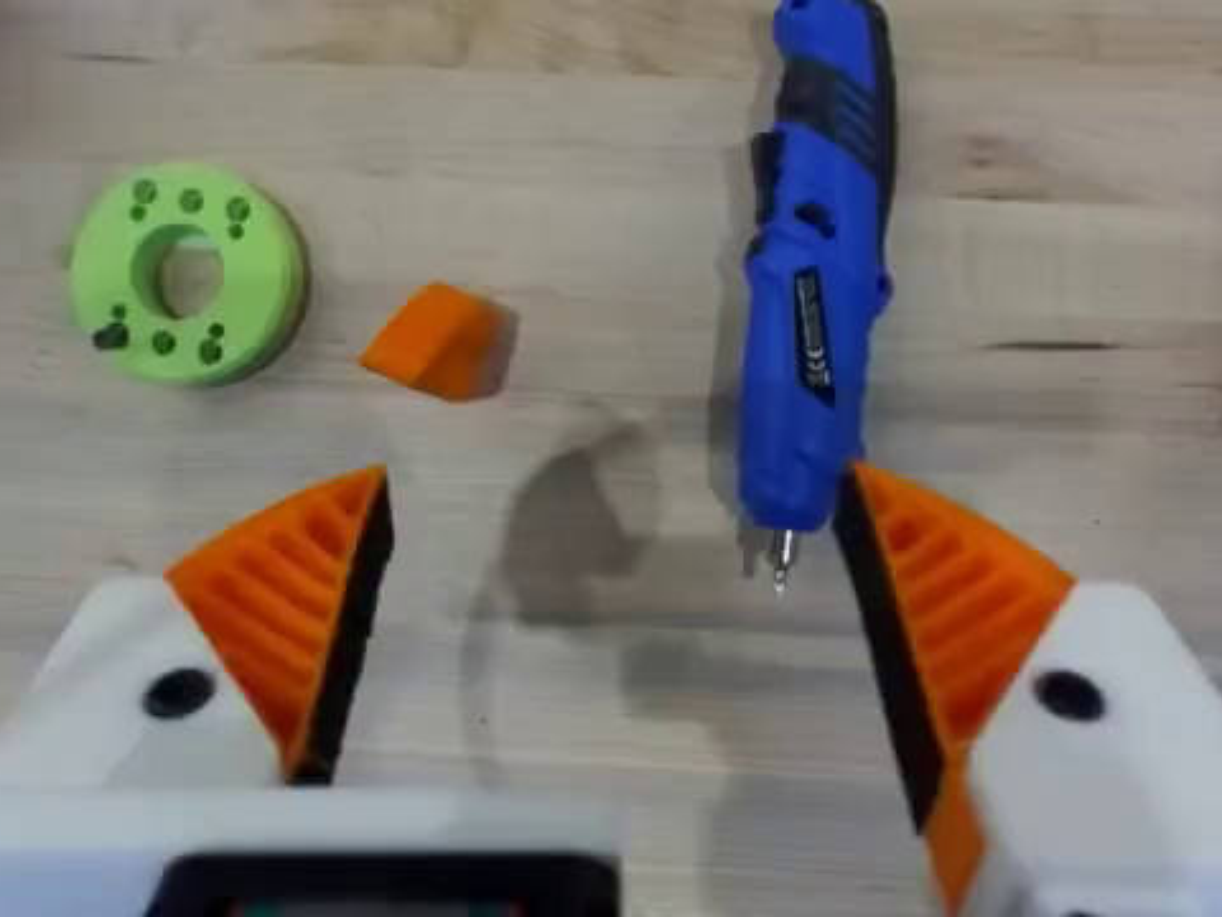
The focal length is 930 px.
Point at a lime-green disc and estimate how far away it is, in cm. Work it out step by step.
Pixel: (189, 243)
Edge pixels: (70, 275), (306, 275)
Apparent size = 306 - 70 = 236 px
Actual size ~ 9.3 cm
Depth = focal length * actual size / apparent size = 930 * 9.3 / 236 = 36.6 cm
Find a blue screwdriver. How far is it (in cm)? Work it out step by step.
Pixel: (821, 255)
Edge pixels: (750, 288), (888, 294)
Apparent size = sqrt((888 - 750)**2 + (294 - 288)**2) = 138 px
Actual size ~ 5.1 cm
Depth = focal length * actual size / apparent size = 930 * 5.1 / 138 = 34.4 cm
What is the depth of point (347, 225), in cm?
38.6
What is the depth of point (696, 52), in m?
0.382
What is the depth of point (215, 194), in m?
0.367
